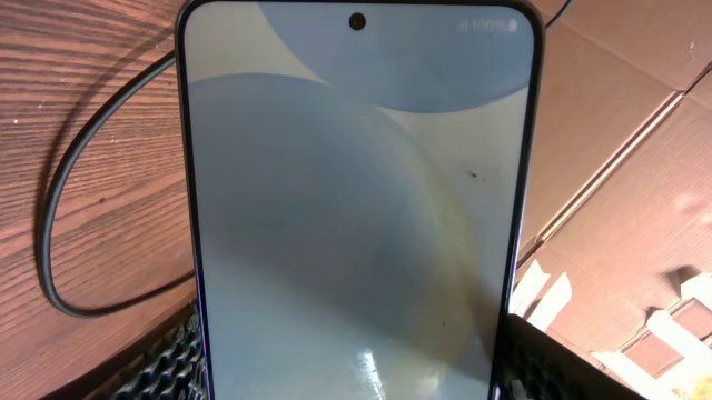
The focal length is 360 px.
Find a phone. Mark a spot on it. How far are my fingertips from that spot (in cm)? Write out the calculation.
Where the fingertips would meet: pixel (353, 328), depth ≈ 9.5 cm
Phone: pixel (359, 101), depth ≈ 7.8 cm
Ahead = object depth − fingertip depth = 7.8 − 9.5 = -1.7 cm
Right of the fingertips ≈ 0.2 cm
Down from the fingertips ≈ -5.5 cm
Distance = √(ahead² + right² + down²) = √((-1.7)² + 0.2² + (-5.5)²) = 5.8 cm
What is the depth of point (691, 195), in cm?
72.0
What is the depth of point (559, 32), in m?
0.711
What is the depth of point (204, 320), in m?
0.086
